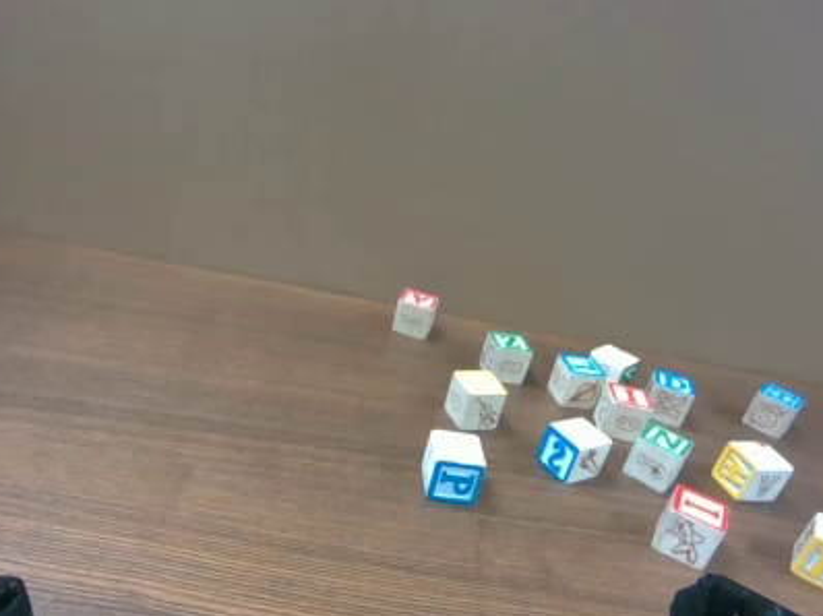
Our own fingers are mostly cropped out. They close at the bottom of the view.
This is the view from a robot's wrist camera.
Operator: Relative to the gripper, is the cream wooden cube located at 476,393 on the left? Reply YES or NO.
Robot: NO.
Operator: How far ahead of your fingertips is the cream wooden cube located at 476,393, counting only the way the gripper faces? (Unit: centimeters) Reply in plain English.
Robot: The along-axis distance from the fingertips to the cream wooden cube located at 476,393 works out to 33.0 cm.
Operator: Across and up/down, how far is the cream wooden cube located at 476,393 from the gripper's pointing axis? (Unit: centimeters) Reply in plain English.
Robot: The alignment correction needed for the cream wooden cube located at 476,393 in the gripper's frame is 7.3 cm right and 13.9 cm down.
